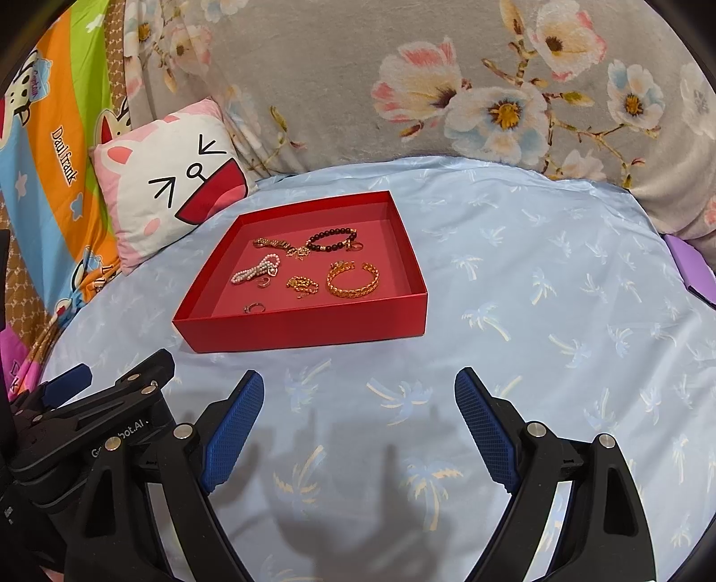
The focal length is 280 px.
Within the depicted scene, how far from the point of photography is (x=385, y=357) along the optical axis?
0.781ft

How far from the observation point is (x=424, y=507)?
141 mm

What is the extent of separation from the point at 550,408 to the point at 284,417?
21.7cm

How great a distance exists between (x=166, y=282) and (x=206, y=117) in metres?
0.433

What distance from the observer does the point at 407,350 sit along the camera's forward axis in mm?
241

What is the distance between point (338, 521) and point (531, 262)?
0.345 m

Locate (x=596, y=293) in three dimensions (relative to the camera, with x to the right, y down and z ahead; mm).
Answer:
(297, -10, 253)

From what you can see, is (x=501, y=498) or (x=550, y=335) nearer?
(x=501, y=498)

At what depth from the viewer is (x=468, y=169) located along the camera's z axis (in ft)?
1.511

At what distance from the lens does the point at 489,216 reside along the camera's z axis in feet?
1.261

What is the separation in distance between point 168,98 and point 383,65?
57.4cm

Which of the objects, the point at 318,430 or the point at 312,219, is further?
the point at 312,219

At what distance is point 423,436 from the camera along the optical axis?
0.181 metres

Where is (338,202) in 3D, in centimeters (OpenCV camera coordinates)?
(-3.2, -14.9, 40.0)

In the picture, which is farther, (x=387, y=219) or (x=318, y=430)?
(x=387, y=219)

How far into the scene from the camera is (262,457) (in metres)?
0.178

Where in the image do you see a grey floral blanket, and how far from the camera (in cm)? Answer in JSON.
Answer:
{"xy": [448, 89], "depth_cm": 38.7}

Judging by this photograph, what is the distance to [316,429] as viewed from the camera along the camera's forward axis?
19.4cm
